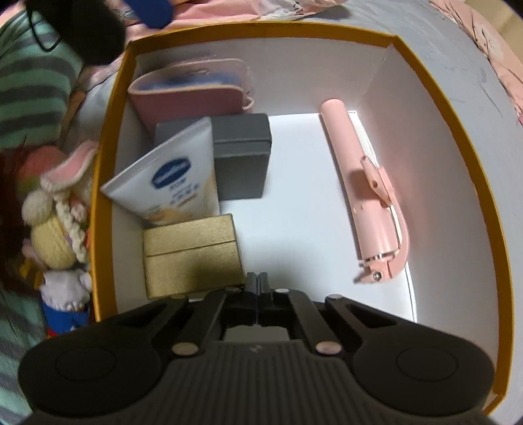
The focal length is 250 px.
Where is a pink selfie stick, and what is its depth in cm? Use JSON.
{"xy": [367, 185], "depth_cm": 18.9}
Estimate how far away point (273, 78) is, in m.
0.193
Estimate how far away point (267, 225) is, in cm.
20.5
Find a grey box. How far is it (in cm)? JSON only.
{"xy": [242, 138], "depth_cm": 14.8}
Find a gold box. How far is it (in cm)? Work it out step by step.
Location: (195, 256)
Edge pixels: (185, 222), (197, 291)
Span in pixels = sqrt((197 - 185)**2 + (291 - 222)**2) = 70 px
True span ~ 4.3 cm
Distance = focal length * true span / span in pixels = 250 * 4.3 / 70 = 15.4 cm
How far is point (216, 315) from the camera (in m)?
0.076
